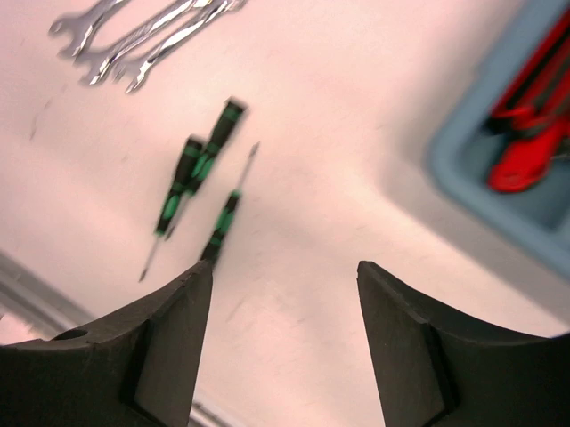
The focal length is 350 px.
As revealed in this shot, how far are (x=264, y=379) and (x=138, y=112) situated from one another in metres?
0.28

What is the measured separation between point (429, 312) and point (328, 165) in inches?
9.75

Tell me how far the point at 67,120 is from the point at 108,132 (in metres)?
0.04

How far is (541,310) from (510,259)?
0.06 m

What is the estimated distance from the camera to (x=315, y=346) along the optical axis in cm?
32.8

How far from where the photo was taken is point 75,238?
33.6 centimetres

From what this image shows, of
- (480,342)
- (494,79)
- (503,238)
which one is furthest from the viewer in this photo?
(503,238)

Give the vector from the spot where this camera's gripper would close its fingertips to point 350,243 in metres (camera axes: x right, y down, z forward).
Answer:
(0.059, 0.002, 0.177)

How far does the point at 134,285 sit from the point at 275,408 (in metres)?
0.18

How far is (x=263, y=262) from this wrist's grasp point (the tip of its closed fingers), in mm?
183

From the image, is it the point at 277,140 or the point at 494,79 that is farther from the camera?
the point at 277,140

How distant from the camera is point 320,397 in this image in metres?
0.33

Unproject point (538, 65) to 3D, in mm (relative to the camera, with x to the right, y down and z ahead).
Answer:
(201, -122, 280)

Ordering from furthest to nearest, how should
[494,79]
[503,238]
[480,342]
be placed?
[503,238] → [494,79] → [480,342]

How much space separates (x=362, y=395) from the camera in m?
0.33

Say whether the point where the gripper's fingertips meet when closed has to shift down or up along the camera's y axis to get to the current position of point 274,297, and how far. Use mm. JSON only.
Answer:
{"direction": "down", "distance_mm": 53}

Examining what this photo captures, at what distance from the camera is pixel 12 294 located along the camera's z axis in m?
0.34

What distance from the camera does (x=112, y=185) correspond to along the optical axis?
334mm

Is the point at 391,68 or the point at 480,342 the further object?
the point at 391,68

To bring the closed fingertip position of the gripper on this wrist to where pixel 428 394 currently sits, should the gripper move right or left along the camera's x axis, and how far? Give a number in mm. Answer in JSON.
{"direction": "right", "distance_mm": 33}

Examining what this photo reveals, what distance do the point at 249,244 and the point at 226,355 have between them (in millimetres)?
109

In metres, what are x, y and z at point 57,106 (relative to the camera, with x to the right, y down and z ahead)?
(-0.224, -0.106, 0.335)

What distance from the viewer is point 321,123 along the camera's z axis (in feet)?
1.07

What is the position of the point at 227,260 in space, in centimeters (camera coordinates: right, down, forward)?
(-5.8, 4.2, 33.1)

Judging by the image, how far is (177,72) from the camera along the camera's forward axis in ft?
1.08

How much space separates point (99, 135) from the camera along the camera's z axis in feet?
1.09

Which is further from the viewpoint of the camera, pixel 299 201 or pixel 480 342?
pixel 299 201
